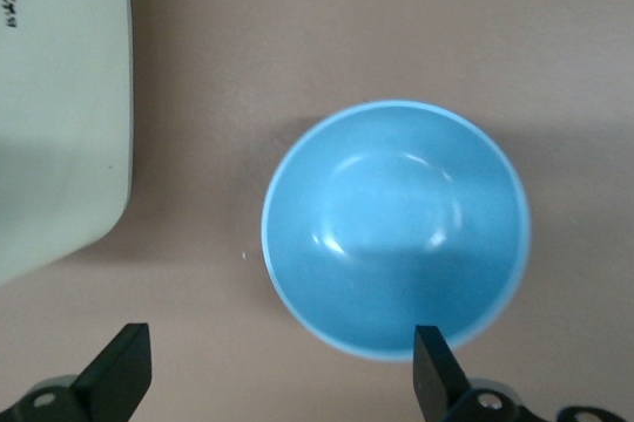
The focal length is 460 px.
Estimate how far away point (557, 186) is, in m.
0.274
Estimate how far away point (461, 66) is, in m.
0.269
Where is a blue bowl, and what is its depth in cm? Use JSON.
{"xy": [396, 223], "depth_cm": 26.0}
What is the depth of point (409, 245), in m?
0.260
